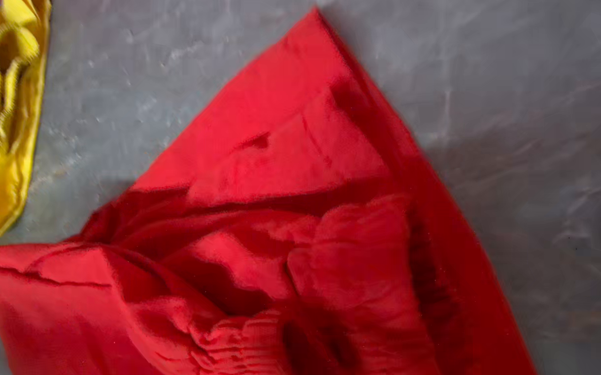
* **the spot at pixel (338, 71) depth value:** 18.4 cm
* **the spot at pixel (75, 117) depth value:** 30.8 cm
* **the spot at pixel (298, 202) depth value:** 17.3 cm
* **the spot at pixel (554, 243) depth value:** 14.0 cm
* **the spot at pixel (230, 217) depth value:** 18.0 cm
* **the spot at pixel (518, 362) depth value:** 13.0 cm
